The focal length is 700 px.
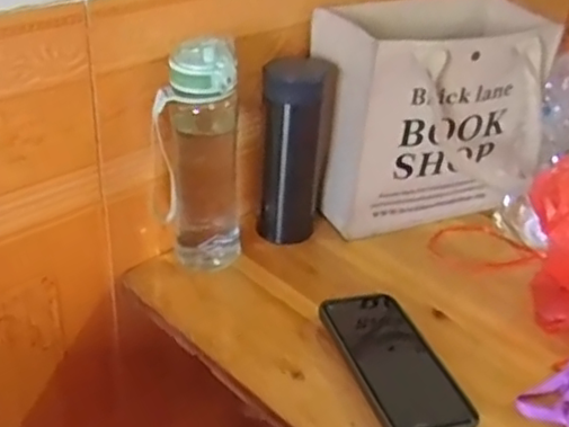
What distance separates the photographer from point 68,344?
2.316 feet

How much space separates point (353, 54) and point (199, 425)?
0.517 meters

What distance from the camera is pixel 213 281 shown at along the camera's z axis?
2.336ft

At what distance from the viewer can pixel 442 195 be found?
32.48 inches

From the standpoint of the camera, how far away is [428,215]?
0.843 m

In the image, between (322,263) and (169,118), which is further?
(322,263)

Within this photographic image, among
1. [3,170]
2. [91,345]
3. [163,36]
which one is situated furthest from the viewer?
[91,345]

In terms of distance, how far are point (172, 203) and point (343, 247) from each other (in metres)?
0.201

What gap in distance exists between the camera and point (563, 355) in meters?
0.653

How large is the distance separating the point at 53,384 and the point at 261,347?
0.249 metres

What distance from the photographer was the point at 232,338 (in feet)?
2.106

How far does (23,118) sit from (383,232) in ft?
1.365

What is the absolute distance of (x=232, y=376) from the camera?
60.1 centimetres

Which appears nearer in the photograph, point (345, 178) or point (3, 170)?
point (3, 170)

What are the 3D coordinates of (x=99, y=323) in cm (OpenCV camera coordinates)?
(-19.4, 11.6, 72.9)

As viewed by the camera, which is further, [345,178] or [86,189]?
[345,178]

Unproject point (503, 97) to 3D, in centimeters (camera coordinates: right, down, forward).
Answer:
(23.2, -12.3, 75.9)

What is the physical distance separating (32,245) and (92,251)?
6.8cm

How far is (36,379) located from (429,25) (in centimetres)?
57.7

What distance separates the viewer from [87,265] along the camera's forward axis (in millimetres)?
679

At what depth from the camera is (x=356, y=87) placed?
2.380 feet

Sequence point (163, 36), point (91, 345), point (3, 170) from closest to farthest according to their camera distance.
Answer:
point (3, 170) < point (163, 36) < point (91, 345)

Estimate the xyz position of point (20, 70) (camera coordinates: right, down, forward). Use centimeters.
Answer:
(-20.9, -11.3, 54.9)
